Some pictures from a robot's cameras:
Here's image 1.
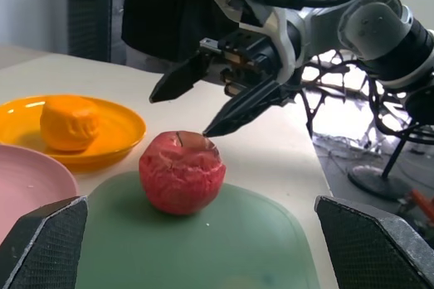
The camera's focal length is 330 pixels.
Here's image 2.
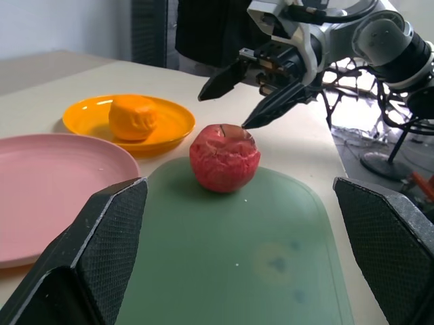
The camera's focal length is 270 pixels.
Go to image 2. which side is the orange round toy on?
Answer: Left
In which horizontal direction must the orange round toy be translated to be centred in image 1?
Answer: Right
